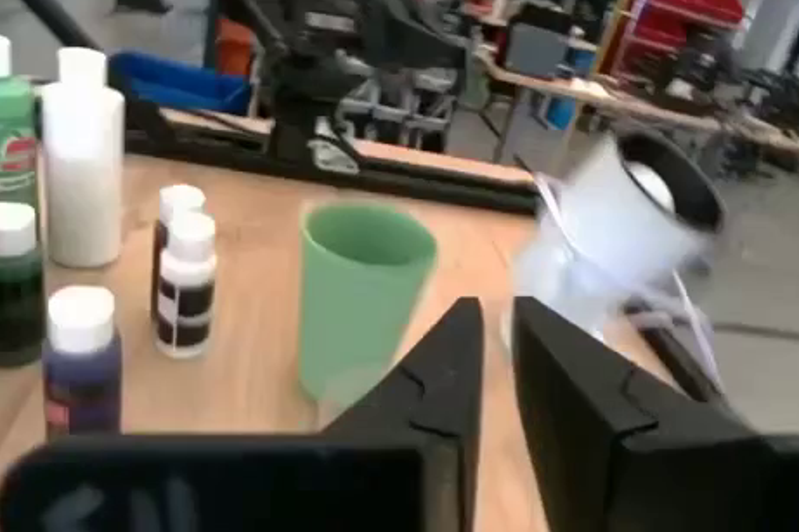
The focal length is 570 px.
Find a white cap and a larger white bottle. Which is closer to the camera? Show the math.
White cap: at (80, 305), depth: about 26.4 cm
Larger white bottle: at (84, 106), depth: about 38.3 cm
Compare the depths: 26.4 < 38.3
Closer: white cap
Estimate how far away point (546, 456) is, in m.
0.084
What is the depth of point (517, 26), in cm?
209.9
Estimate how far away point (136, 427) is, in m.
0.328
